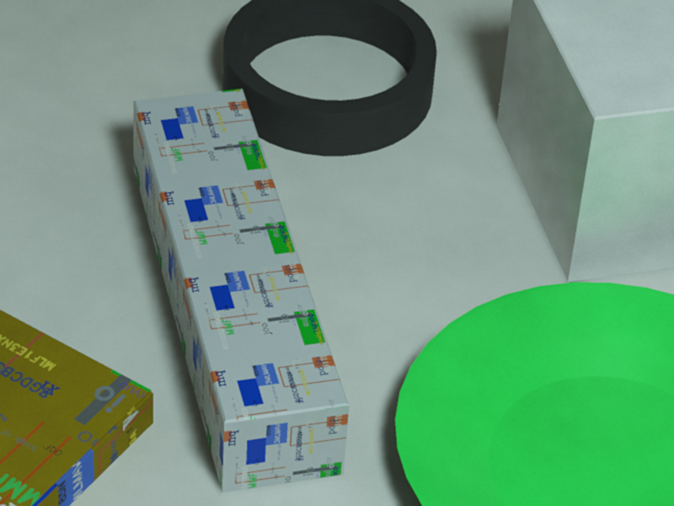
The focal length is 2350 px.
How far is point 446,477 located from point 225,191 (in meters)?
0.153

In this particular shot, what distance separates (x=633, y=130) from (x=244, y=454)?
199 mm

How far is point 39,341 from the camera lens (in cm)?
89.2

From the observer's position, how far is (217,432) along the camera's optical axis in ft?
2.807

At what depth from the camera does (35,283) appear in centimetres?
94.0

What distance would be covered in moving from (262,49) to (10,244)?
0.166m

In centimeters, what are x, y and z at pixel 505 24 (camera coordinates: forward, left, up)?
(108.3, -7.7, 10.5)

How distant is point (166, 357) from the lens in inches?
35.97

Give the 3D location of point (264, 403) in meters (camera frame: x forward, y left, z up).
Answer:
(0.845, 0.026, -0.054)

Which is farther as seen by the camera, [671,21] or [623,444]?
[671,21]

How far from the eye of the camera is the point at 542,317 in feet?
3.014

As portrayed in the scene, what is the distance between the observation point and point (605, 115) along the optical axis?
2.952 feet

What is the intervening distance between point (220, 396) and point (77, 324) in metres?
0.101

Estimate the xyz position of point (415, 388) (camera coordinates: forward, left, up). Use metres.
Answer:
(0.882, -0.030, -0.051)

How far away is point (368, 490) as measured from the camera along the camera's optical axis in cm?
86.9

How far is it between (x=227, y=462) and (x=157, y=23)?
0.285 metres

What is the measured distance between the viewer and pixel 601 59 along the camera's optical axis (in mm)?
925

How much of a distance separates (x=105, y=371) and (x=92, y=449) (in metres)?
0.039

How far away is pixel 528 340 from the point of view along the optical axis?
914 mm

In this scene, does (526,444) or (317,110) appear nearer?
(526,444)
